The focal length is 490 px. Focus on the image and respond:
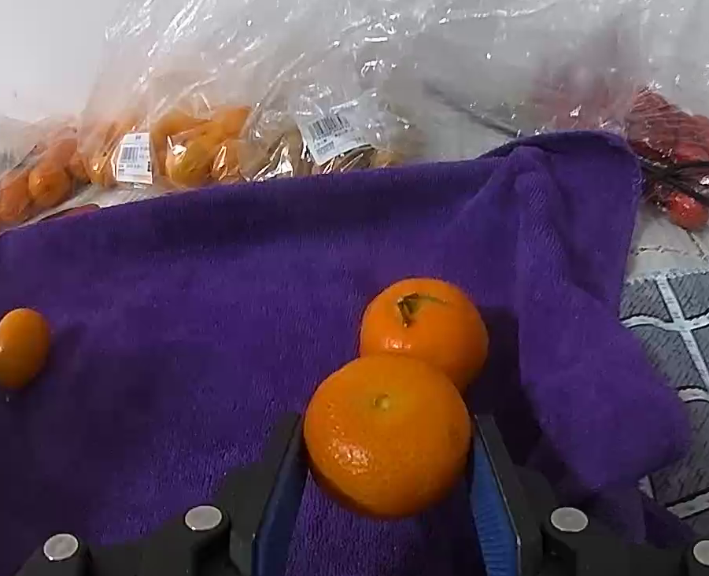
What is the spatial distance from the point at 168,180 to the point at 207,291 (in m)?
0.12

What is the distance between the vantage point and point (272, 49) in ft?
0.96

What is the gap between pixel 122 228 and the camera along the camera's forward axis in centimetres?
24.9

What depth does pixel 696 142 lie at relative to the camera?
218 millimetres

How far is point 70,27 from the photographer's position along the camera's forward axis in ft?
1.15

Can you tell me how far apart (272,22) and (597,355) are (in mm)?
284

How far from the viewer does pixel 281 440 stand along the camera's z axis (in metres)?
0.10

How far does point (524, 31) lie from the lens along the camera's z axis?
0.19 metres

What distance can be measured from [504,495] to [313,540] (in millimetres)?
75

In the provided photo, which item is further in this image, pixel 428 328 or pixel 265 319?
pixel 265 319

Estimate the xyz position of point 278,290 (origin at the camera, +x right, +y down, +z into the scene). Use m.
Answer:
(-0.034, 0.001, 0.219)

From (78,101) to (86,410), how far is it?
14.07 inches

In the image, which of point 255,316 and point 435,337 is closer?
point 435,337

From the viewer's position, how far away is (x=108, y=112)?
1.097 ft

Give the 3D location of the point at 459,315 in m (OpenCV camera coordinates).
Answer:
(0.032, 0.008, 0.147)

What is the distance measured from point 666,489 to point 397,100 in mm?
221

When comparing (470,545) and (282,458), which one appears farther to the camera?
(470,545)

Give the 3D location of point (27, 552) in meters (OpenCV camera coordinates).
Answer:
(-0.132, 0.101, 0.138)

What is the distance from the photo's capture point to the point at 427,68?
0.749 feet

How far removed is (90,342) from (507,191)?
21.1 centimetres

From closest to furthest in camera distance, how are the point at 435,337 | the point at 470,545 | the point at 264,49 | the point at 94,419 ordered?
the point at 470,545, the point at 435,337, the point at 94,419, the point at 264,49

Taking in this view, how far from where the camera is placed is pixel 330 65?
0.841ft

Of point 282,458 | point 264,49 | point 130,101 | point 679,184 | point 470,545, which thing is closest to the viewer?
point 282,458
